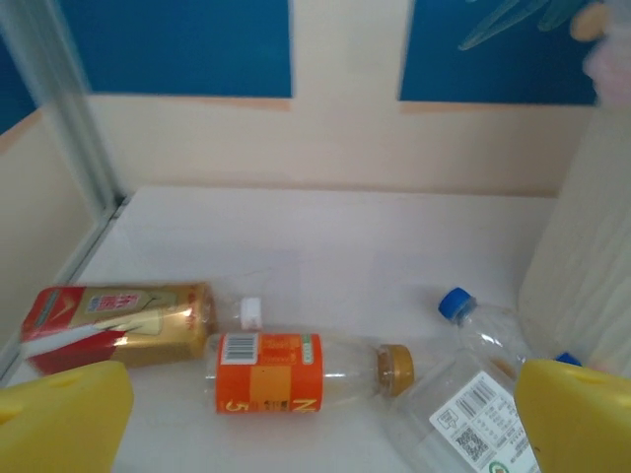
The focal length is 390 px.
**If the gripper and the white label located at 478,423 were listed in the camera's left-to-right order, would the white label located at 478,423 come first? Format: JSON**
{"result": "no"}

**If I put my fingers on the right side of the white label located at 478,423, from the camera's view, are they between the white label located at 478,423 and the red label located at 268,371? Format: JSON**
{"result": "no"}

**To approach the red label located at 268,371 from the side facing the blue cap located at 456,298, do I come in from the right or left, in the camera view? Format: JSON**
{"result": "right"}

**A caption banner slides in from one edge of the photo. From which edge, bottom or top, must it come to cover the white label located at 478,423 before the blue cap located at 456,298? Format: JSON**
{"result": "bottom"}

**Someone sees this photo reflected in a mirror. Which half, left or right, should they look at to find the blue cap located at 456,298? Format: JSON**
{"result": "left"}

